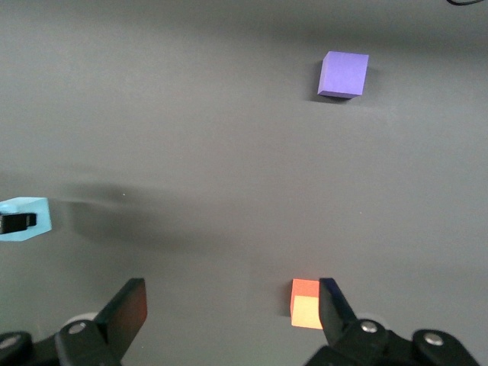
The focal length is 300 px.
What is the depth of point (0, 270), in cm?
65.7
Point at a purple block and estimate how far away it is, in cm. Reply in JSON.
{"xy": [343, 75], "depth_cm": 46.2}
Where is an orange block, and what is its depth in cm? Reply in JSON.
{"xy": [303, 305], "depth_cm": 53.8}
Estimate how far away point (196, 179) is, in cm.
57.5
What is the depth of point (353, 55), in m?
0.454
